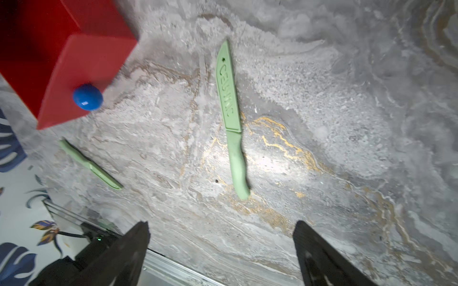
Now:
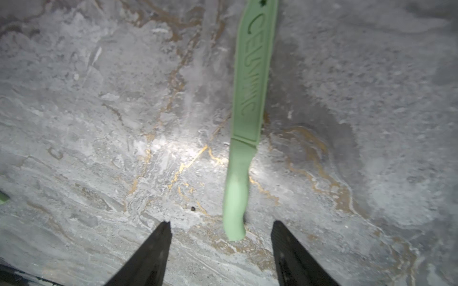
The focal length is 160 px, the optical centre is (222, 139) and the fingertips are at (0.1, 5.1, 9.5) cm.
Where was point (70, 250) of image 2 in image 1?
[153, 220]
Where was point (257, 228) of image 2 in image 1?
[259, 191]
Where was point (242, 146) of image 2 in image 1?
[232, 134]
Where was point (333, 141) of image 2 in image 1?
[287, 121]
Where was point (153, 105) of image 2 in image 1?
[185, 120]
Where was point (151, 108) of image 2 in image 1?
[184, 122]
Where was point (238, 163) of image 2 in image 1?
[231, 144]
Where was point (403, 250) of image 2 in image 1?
[378, 199]
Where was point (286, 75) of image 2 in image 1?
[246, 89]
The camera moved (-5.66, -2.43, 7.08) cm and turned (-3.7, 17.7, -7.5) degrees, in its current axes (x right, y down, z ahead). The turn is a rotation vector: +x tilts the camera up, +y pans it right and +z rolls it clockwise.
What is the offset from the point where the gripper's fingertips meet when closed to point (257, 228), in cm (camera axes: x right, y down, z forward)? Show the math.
Match in image 1: (259, 191)
Lens distortion: small
Corrected for the turn = (259, 191) rotated by (3.7, -17.7, 7.5) degrees = (203, 180)
Parallax in x = 203 - 257 = -54 px
Pixels from centre = 203 - 222 = -19 px
Depth = (focal length * move right - pixels from centre * move ahead) / parallax = (160 * (-5.66) - (-19) * 7.08) / (-54) = (-905.6 - (-134.52)) / (-54) = -771.08 / (-54) = 14.3 cm
Right of the camera: about 3.1 cm
Down from the camera: about 7.4 cm
Offset = (right, down, depth) - fingertips = (3.1, 7.4, 14.3) - (0.1, 5.1, 9.5) = (3.0, 2.3, 4.8) cm
Would closing now pinch that exact spot? no
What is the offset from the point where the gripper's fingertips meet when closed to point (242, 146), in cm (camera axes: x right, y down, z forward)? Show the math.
Match in image 1: (232, 134)
Lens distortion: small
Corrected for the turn = (232, 134) rotated by (3.7, -17.7, 7.5) degrees = (183, 121)
Parallax in x = 183 - 242 = -59 px
Pixels from centre = 183 - 222 = -39 px
Depth = (focal length * move right - pixels from centre * move ahead) / parallax = (160 * (-5.66) - (-39) * 7.08) / (-59) = (-905.6 - (-276.12)) / (-59) = -629.48 / (-59) = 10.7 cm
Right of the camera = (x - centre x) * depth / focal length = (242 - 222) * 10.7 / 160 = 1.3 cm
Down from the camera = (y - centre y) * depth / focal length = (146 - 139) * 10.7 / 160 = 0.5 cm
Offset = (right, down, depth) - fingertips = (1.3, 0.5, 10.7) - (0.1, 5.1, 9.5) = (1.2, -4.6, 1.2) cm
Would closing now pinch that exact spot? no
